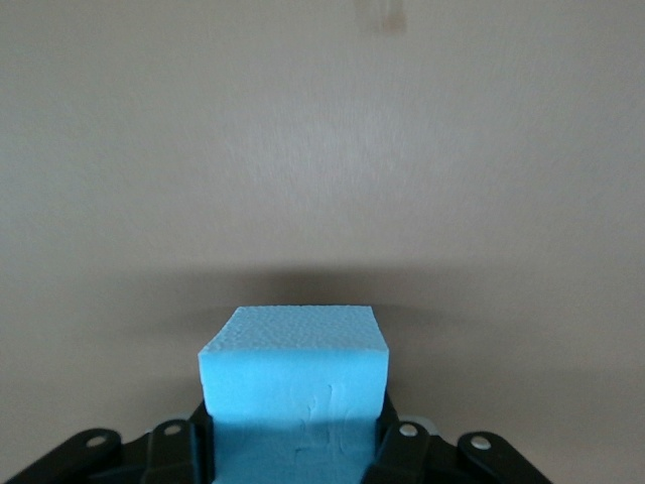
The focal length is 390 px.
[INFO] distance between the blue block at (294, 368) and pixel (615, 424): 0.151 metres.
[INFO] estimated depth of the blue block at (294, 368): 0.120 metres.
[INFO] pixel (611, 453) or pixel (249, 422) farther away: Pixel (611, 453).
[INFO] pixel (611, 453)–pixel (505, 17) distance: 0.193 metres.
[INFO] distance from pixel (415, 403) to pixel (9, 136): 0.208 metres.
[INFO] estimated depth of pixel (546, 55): 0.160 metres.
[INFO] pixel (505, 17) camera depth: 0.160 metres.
